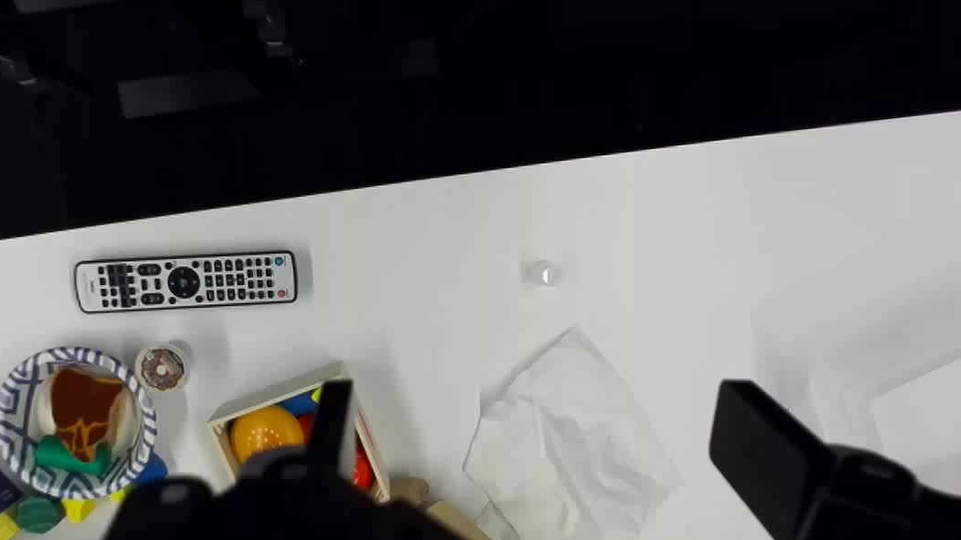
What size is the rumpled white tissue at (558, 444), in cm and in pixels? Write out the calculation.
Real span: about 23.0 cm
Opposite edges: (503, 380), (636, 535)
Apparent span = sqrt((636 - 503)^2 + (535 - 380)^2) = 204 px
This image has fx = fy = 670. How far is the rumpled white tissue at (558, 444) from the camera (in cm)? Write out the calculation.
Depth = focal length * real span / apparent span = 670 * 23.0 / 204 = 75.5 cm
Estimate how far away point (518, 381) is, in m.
0.693
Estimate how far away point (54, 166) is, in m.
1.306
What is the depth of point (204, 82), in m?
1.268
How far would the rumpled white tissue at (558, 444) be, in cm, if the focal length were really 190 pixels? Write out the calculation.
Depth = focal length * real span / apparent span = 190 * 23.0 / 204 = 21.4 cm
